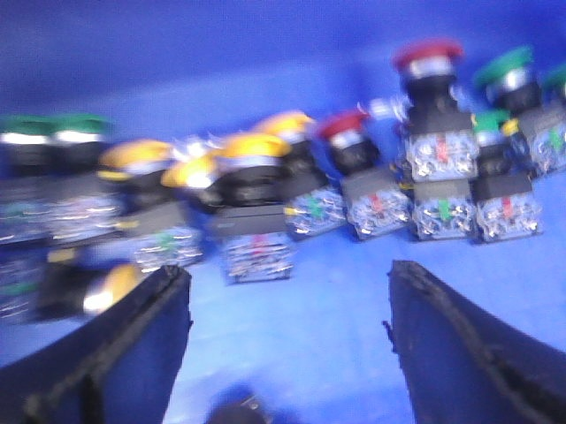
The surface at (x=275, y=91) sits 29.2 centimeters from the camera.
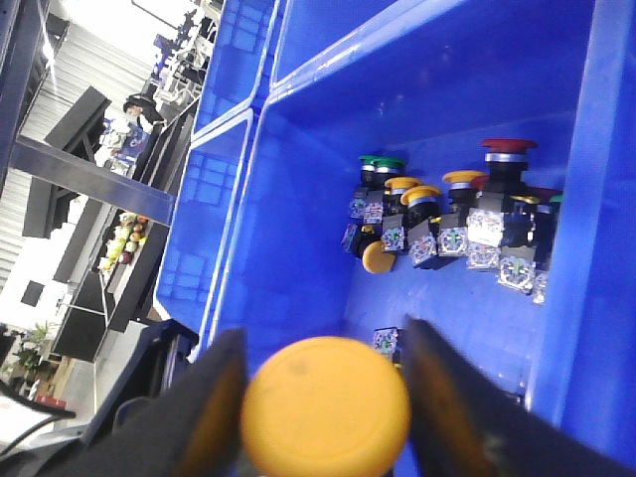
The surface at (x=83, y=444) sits 18.6 centimeters from the camera.
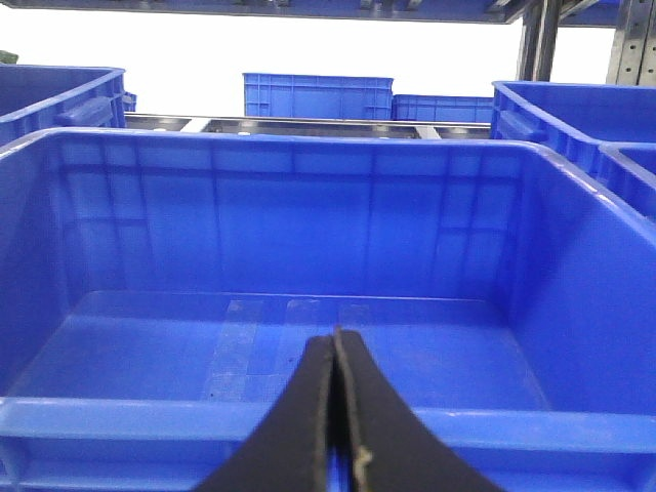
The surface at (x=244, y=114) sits 147.3 centimeters from the camera.
